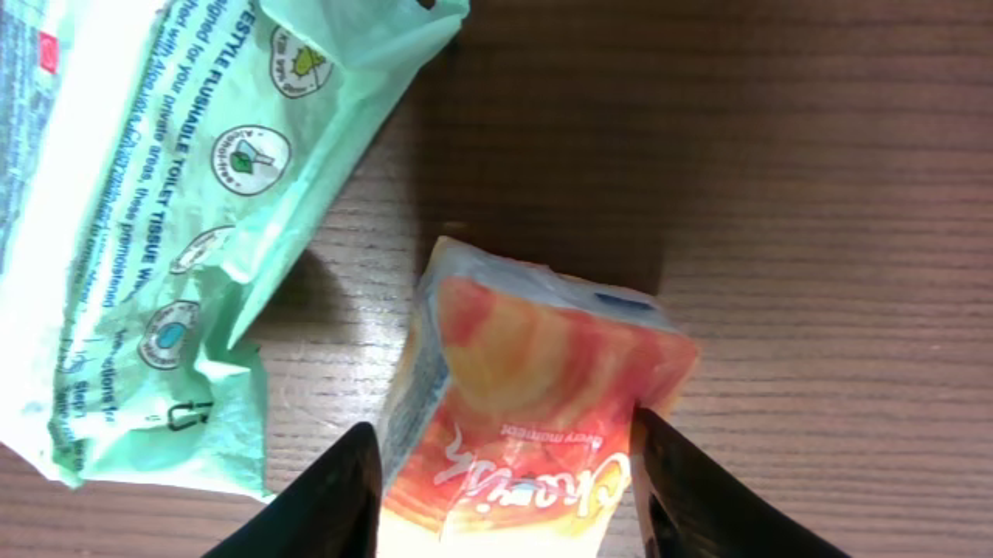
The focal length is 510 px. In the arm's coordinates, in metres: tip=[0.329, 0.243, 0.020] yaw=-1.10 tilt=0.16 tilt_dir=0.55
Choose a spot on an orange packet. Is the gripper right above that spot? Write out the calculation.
Orange packet: pixel (534, 411)
Where the gripper would land: (490, 461)
Gap right in the picture ≈ 0.008 m
Gap up in the picture ≈ 0.014 m
Picture right, in the arm's axes = (cos(yaw), sin(yaw)) = (cos(-1.10), sin(-1.10)) = (0.454, -0.891)
Picture up, in the arm's axes = (-sin(yaw), cos(yaw)) = (0.891, 0.454)
Move = gap right × picture right + gap up × picture up = 0.008 × (0.454, -0.891) + 0.014 × (0.891, 0.454) = (0.016, -0.001) m
New position = tip + move = (0.329, 0.243) + (0.016, -0.001) = (0.345, 0.242) m
Length of the move = √(0.016² + (-0.001)²) = 0.016 m
Lined up (within 0.02 m)? 0.016 < 0.02, so yes
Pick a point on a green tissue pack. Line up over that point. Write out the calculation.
Green tissue pack: pixel (186, 233)
Where the gripper would land: (490, 461)
Gap right in the picture ≈ -0.047 m
Gap up in the picture ≈ 0.045 m
Picture right, in the arm's axes = (cos(yaw), sin(yaw)) = (cos(-1.10), sin(-1.10)) = (0.454, -0.891)
Picture up, in the arm's axes = (-sin(yaw), cos(yaw)) = (0.891, 0.454)
Move = gap right × picture right + gap up × picture up = -0.047 × (0.454, -0.891) + 0.045 × (0.891, 0.454) = (0.019, 0.062) m
New position = tip + move = (0.329, 0.243) + (0.019, 0.062) = (0.348, 0.305) m
Length of the move = √(0.019² + 0.062²) = 0.065 m
Lined up already (within 0.02 m)? 0.065 ≥ 0.02, so no
